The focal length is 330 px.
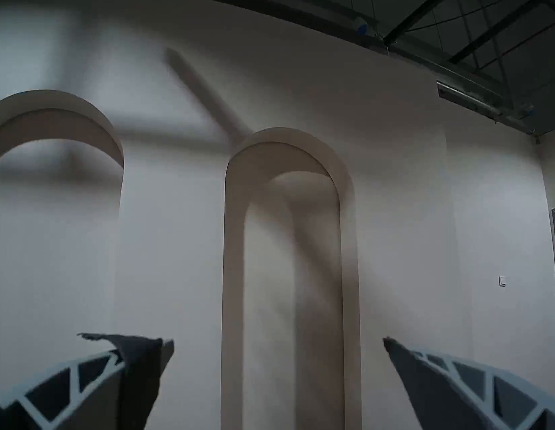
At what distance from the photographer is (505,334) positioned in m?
2.444

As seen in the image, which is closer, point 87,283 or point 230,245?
point 87,283

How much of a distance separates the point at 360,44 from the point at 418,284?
1728 mm

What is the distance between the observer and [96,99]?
156.6cm

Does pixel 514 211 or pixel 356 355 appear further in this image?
pixel 514 211

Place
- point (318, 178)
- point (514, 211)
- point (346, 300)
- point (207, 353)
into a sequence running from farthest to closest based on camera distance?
point (514, 211) → point (318, 178) → point (346, 300) → point (207, 353)

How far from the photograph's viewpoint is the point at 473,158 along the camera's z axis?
2.788m

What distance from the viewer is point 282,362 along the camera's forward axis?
1738 mm

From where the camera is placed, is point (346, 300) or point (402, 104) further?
point (402, 104)

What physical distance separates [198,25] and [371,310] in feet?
6.301

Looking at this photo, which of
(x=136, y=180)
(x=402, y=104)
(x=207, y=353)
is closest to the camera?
(x=207, y=353)

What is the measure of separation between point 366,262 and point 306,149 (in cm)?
79.9

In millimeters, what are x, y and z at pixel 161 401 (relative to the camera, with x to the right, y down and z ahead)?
(-519, 820, 1321)

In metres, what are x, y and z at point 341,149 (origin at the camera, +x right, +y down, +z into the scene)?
(0.389, -0.404, 2.018)

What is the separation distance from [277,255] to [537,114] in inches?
137.37

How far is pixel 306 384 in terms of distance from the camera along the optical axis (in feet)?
5.744

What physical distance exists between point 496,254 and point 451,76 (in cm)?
159.4

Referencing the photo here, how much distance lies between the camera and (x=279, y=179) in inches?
79.79

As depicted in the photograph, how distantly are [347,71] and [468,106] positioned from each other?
1489mm

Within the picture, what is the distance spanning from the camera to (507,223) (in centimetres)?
276.7

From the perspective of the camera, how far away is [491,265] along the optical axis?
8.385ft

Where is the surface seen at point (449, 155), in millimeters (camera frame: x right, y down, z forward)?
(1437, -515, 2677)

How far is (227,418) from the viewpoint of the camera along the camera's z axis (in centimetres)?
155.4
